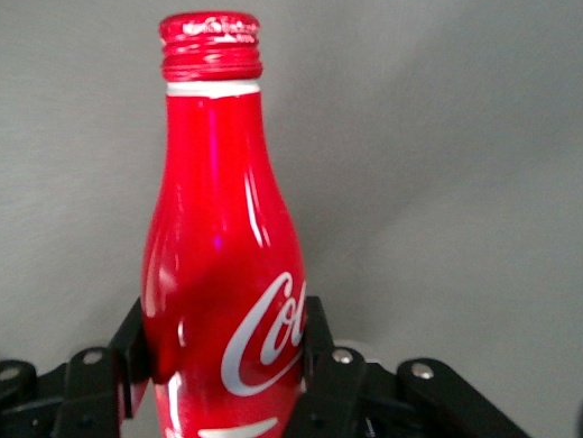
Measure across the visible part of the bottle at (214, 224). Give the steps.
Real size ≈ 3.9 cm
Endpoints: (151, 224), (293, 224)
Size in pixels = 293 - 151 = 142 px
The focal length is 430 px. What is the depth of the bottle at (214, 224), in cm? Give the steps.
Distance from the camera = focal length × real size / size in pixels = 430 × 3.9 / 142 = 11.8 cm
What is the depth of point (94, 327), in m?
0.221
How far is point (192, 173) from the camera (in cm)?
11.2
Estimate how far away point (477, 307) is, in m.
0.229
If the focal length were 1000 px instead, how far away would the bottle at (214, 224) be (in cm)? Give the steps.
Distance from the camera = focal length × real size / size in pixels = 1000 × 3.9 / 142 = 27.5 cm
